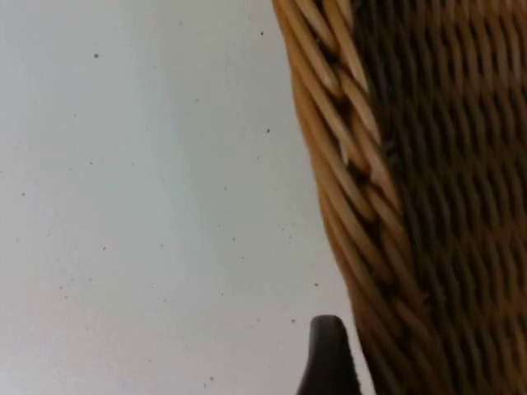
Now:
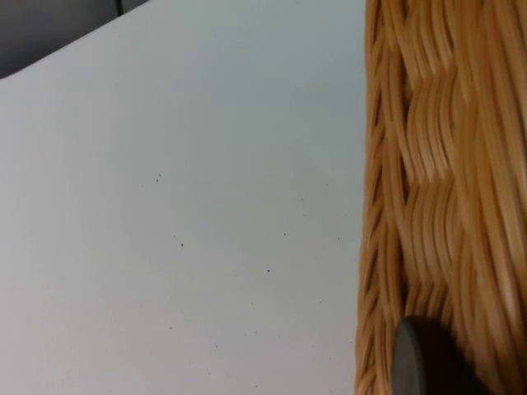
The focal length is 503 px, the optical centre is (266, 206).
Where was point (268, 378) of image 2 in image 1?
[122, 233]
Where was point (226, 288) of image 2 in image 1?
[24, 98]
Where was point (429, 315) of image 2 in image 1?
on the gripper
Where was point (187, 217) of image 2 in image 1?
out of view
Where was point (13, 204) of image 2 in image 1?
out of view
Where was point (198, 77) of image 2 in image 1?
out of view
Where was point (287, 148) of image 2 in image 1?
out of view
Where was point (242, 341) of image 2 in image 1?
[69, 183]
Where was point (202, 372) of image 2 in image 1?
[7, 239]
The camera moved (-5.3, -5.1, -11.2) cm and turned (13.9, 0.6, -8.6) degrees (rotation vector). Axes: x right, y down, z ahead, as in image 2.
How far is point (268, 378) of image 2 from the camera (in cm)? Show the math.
Same point in image 1: (122, 233)
Lens distortion: small
Corrected for the turn = (122, 233) rotated by (-13.9, -0.6, 8.6) degrees = (99, 336)
Shift in x = 99 - 268 = -169 px
Pixels from centre = 99 - 266 = -167 px
Depth = (focal length · move right - pixels from centre · move ahead) / shift = (503 · (-5.3) - (-167) · (-11.2)) / (-169) = (-2665.9 - 1870.4) / (-169) = -4536.3 / (-169) = 26.8 cm
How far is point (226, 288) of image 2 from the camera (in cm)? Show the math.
Same point in image 1: (24, 98)
Lens distortion: small
Corrected for the turn = (24, 98) rotated by (-13.9, -0.6, 8.6) degrees = (34, 187)
Shift in x = 34 - 226 = -192 px
Pixels from centre = 34 - 266 = -232 px
Depth = (focal length · move right - pixels from centre · move ahead) / shift = (503 · (-5.3) - (-232) · (-11.2)) / (-192) = (-2665.9 - 2598.4) / (-192) = -5264.3 / (-192) = 27.4 cm
